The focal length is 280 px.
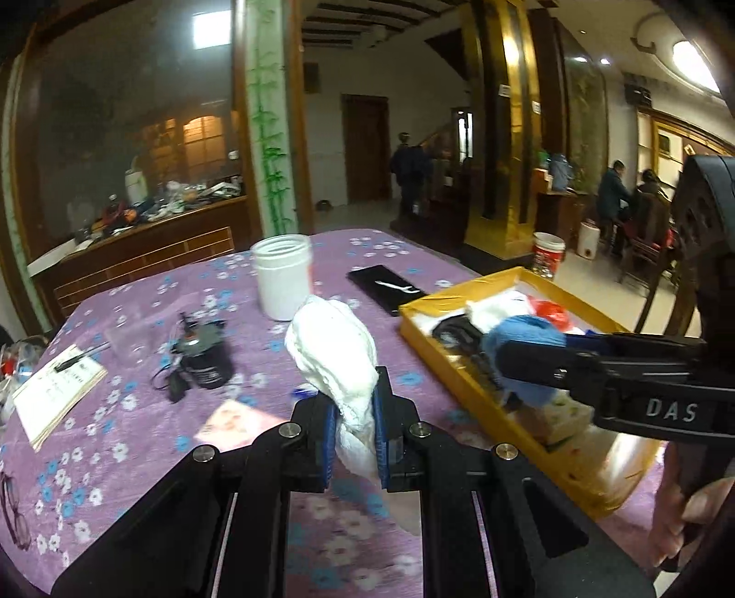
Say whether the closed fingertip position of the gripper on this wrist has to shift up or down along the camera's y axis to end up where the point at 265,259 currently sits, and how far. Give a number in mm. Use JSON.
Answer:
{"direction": "up", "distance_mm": 91}

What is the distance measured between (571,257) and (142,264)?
3.69 m

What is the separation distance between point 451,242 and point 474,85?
1.50 m

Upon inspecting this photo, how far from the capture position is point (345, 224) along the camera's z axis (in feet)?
12.27

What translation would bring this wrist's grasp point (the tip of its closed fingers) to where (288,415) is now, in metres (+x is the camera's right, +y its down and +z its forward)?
(-0.061, 0.075, 0.124)

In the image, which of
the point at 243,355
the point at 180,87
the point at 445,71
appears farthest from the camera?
the point at 445,71

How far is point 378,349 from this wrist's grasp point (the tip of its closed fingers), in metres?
0.21

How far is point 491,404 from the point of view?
198 mm

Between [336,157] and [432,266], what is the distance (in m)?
4.60

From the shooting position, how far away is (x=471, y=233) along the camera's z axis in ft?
7.21

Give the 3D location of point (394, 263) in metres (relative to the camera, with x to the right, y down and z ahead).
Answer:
(0.084, -0.075, 0.554)

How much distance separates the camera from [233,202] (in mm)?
1083

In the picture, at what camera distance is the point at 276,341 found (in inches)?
14.18

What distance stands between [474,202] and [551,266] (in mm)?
866

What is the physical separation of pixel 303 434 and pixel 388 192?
17.797 ft

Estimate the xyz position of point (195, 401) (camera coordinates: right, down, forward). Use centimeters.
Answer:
(-17.4, 11.0, 26.5)

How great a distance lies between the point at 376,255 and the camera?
0.60 m

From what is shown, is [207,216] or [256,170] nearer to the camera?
[207,216]

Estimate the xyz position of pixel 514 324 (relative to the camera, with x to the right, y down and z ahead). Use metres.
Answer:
(0.083, 0.012, 0.128)

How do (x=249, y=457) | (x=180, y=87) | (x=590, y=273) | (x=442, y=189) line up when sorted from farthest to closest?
(x=442, y=189)
(x=590, y=273)
(x=180, y=87)
(x=249, y=457)

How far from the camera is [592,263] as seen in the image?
232.3 centimetres

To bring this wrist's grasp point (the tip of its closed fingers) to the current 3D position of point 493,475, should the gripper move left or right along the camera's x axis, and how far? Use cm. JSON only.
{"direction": "right", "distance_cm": 3.7}

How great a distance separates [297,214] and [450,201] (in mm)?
2349

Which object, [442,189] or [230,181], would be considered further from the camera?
[442,189]

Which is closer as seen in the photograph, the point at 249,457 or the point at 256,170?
the point at 249,457

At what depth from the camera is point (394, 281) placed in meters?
0.48

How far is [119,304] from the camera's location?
0.47 m
